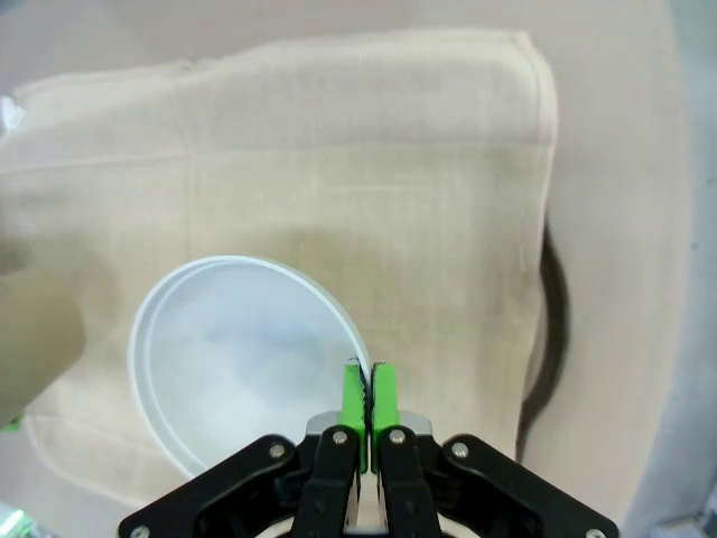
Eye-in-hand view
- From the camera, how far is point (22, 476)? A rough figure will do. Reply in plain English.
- Estimated at 391 mm.
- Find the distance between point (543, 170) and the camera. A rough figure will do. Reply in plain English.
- It's 200 mm away.
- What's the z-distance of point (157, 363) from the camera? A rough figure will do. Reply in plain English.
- Roughly 190 mm.
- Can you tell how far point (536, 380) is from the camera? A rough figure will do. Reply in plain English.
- Point (536, 380) sits about 222 mm away.
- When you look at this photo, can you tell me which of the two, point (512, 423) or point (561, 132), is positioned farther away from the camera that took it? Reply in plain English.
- Point (512, 423), I'd say.
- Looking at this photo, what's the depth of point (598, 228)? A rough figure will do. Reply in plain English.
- 199 mm.
